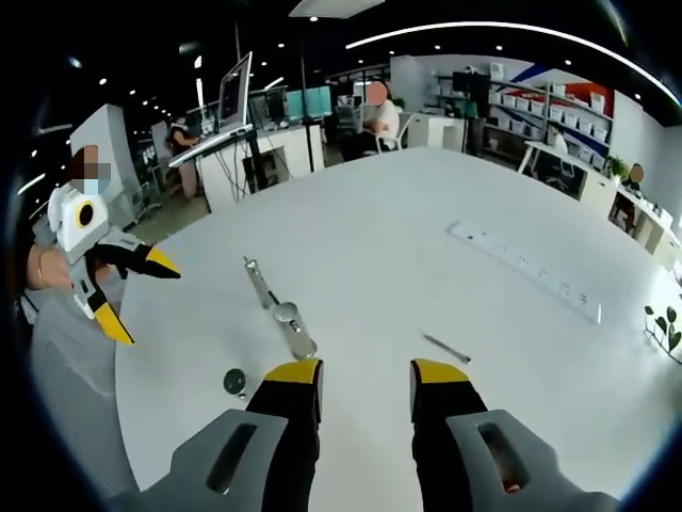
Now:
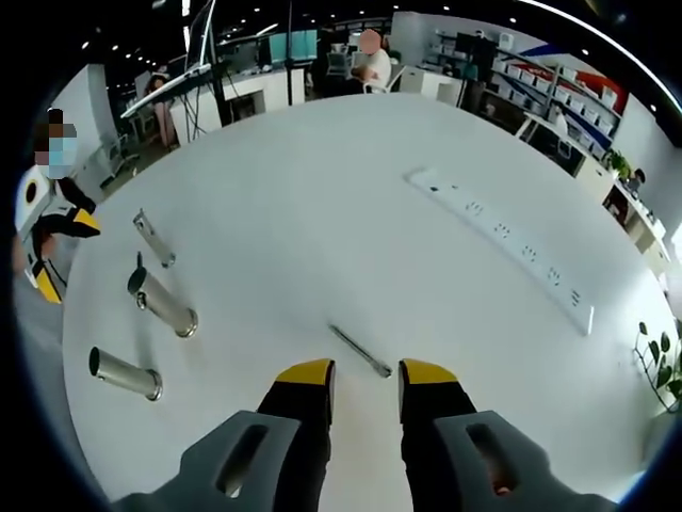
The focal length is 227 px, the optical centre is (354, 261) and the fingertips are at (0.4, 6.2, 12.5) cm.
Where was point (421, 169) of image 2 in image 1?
[456, 222]
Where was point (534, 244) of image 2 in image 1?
[547, 266]
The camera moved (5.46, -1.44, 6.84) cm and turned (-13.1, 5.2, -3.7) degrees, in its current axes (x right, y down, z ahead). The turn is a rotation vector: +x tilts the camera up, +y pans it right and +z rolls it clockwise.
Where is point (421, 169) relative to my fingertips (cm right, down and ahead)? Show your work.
Same point in image 1: (456, 222)
Lens distortion: too large to triangulate
Estimated depth ≈ 28.9 cm
Right of the camera ≈ 9.4 cm
Down from the camera ≈ -12.9 cm
Offset = (right, down, depth) - fingertips = (9.4, -12.9, 28.9) - (0.4, 6.2, 12.5) = (9.0, -19.1, 16.4) cm
Would the fingertips close on that exact spot? no
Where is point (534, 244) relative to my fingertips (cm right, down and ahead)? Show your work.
Same point in image 1: (547, 266)
Lens distortion: too large to triangulate
Estimated depth ≈ 21.5 cm
Right of the camera ≈ 22.2 cm
Down from the camera ≈ -2.0 cm
Offset = (right, down, depth) - fingertips = (22.2, -2.0, 21.5) - (0.4, 6.2, 12.5) = (21.8, -8.2, 9.0) cm
Would the fingertips close on that exact spot? no
